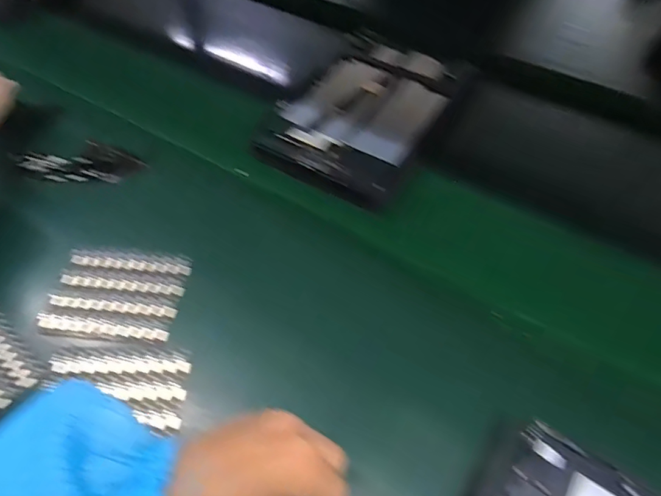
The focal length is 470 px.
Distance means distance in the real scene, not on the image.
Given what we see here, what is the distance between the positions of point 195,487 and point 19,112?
1.449 ft

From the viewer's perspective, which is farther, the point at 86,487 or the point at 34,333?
the point at 34,333

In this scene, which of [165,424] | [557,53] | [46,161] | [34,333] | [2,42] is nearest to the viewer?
[165,424]

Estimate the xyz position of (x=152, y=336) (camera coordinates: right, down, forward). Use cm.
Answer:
(-13.8, 6.8, 36.4)

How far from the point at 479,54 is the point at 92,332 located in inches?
33.30

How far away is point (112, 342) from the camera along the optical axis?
36.2cm

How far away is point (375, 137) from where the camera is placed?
46.9 centimetres

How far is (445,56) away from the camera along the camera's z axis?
93.6 centimetres

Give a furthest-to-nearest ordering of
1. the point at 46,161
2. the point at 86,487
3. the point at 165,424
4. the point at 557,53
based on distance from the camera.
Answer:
the point at 557,53
the point at 46,161
the point at 165,424
the point at 86,487

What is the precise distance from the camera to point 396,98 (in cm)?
50.7

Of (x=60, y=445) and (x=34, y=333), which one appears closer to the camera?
(x=60, y=445)

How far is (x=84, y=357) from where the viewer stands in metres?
0.356

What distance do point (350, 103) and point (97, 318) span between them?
0.325 metres

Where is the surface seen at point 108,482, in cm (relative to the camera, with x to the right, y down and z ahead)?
(-10.3, 10.9, 21.8)

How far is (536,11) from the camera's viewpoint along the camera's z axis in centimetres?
86.8

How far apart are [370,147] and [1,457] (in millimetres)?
368

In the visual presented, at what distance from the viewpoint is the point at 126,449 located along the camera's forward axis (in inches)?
9.24

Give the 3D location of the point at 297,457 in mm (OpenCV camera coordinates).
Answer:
(-17, 109, 244)

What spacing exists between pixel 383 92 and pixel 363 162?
0.114 m

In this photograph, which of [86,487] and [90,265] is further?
[90,265]

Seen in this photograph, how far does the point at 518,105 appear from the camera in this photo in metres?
0.652

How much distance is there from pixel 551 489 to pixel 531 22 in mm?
856

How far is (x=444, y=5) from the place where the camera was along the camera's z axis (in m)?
0.901
